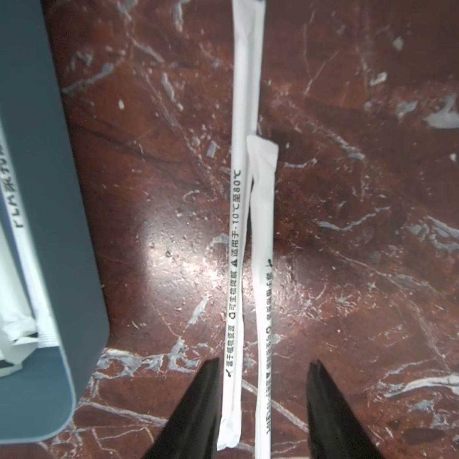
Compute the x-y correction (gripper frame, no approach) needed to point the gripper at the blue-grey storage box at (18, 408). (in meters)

Left 0.117 meters, down 0.040 meters

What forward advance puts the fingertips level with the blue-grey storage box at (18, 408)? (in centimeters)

1.0 centimeters

